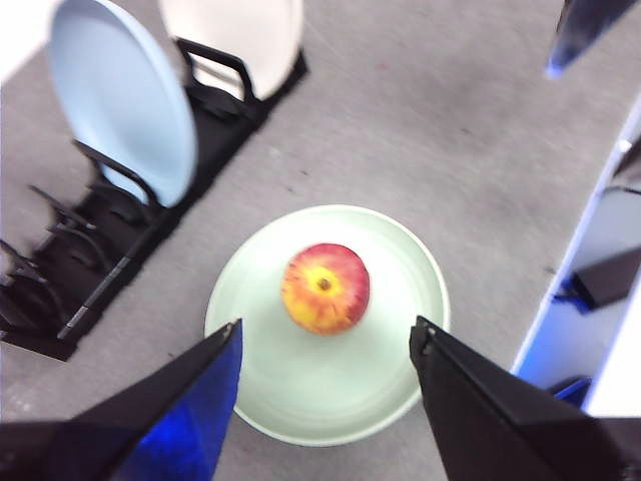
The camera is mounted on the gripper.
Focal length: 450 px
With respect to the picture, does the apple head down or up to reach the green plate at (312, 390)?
down
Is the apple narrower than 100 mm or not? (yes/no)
Yes.
